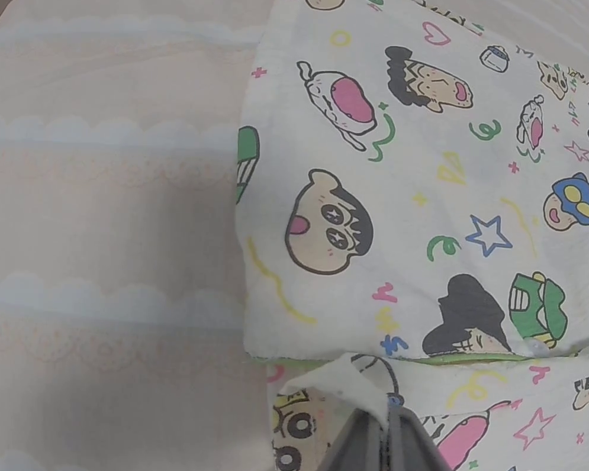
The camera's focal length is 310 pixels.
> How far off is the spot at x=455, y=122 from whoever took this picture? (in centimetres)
16.1 cm
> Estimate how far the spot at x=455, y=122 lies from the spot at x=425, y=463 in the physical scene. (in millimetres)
175 mm
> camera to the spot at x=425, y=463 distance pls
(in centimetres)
5.3 cm
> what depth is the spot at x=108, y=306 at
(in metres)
0.122 m
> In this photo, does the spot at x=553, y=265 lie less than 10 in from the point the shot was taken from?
Yes
